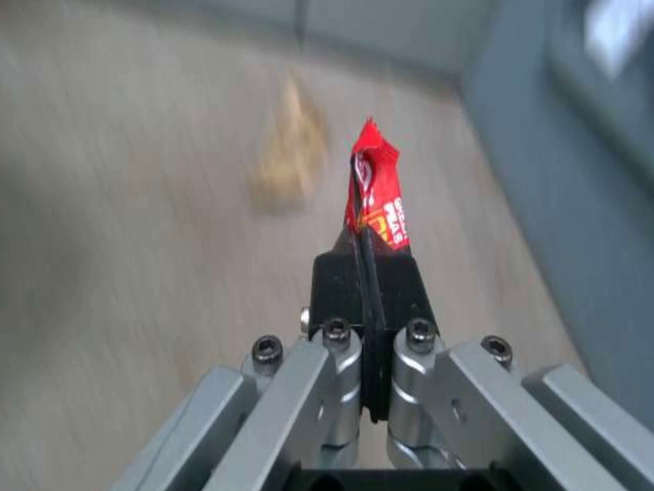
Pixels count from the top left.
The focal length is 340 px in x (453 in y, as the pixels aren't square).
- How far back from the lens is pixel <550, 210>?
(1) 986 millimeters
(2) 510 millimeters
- (2)
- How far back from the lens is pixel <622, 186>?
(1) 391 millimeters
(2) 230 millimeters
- (1)
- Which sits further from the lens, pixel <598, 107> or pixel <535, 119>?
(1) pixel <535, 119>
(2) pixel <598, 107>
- (1)
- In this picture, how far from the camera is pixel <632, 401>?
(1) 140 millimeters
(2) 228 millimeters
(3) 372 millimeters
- (3)
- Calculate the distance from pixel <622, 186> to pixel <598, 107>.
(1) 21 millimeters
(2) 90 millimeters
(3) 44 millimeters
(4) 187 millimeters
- (2)
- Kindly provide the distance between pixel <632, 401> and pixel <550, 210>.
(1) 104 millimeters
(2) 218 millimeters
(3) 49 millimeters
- (2)
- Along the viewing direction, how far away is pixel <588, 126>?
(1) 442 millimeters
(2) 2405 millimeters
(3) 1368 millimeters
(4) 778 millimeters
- (1)
